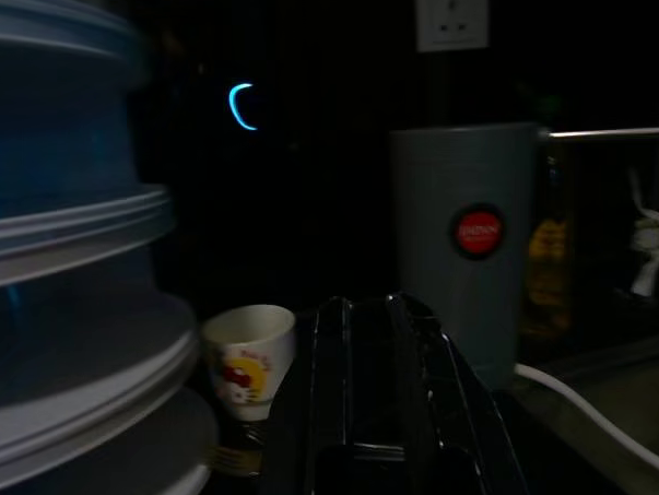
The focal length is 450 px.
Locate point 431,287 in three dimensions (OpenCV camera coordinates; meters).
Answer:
(0.088, 0.035, 0.383)

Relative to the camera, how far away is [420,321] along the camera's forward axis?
8.7cm

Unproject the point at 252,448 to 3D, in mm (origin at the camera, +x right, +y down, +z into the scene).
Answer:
(-61, 161, 355)

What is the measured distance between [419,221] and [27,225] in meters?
0.27

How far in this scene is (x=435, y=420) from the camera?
0.216 ft

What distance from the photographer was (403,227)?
392mm

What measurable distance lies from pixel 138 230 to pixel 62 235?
45 millimetres

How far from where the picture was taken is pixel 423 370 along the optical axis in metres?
0.07

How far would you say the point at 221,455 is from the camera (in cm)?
34.2

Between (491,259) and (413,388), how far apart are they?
0.32m

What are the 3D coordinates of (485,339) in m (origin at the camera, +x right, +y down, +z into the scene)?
(0.138, 0.081, 0.387)

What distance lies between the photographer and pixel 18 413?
239 millimetres

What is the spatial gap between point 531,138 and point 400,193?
11.4cm

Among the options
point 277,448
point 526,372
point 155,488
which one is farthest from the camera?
point 526,372

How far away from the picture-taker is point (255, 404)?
38.4 cm

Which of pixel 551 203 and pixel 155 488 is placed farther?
pixel 551 203

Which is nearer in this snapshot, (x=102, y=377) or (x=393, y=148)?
(x=102, y=377)

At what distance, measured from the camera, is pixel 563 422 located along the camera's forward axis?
1.424 ft

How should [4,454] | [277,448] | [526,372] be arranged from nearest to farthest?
[277,448] < [4,454] < [526,372]

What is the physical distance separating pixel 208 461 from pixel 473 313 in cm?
24.4

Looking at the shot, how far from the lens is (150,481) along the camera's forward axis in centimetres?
31.5

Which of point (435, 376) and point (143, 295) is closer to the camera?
point (435, 376)

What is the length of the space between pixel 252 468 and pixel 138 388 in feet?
0.38
